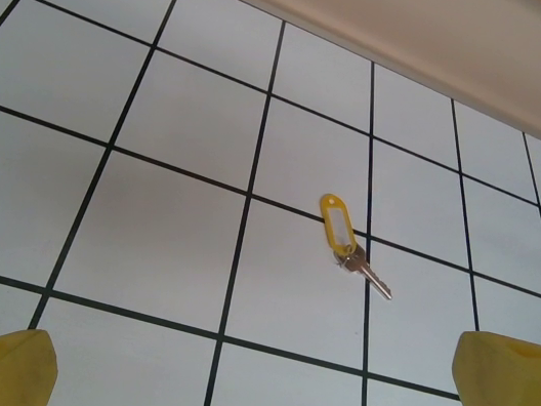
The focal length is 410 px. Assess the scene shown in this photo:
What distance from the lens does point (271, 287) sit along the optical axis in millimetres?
266

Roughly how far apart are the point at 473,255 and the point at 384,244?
3.61 inches

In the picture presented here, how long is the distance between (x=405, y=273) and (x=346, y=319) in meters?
0.07

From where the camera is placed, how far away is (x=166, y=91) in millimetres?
300

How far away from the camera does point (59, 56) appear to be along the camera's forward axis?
27.7 cm

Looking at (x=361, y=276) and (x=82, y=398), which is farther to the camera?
(x=361, y=276)

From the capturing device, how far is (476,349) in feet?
0.29

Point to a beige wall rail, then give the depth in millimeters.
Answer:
[415, 26], 424 millimeters

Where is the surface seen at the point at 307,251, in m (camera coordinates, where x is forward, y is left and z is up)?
(0.289, -0.026, -0.034)

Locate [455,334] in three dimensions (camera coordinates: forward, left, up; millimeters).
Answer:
(309, -138, -98)

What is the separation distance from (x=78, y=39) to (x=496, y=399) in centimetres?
32.0

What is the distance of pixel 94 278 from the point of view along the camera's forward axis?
0.22 metres

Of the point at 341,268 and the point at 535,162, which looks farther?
the point at 535,162

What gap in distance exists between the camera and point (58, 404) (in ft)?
0.63

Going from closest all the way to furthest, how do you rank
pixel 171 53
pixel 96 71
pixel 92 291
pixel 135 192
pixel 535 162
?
pixel 92 291 → pixel 135 192 → pixel 96 71 → pixel 171 53 → pixel 535 162

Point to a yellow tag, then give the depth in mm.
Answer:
(348,246), 294 mm

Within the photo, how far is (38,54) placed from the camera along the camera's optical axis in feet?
0.89

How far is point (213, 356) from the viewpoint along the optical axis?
233mm

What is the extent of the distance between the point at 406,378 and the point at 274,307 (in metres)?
0.10
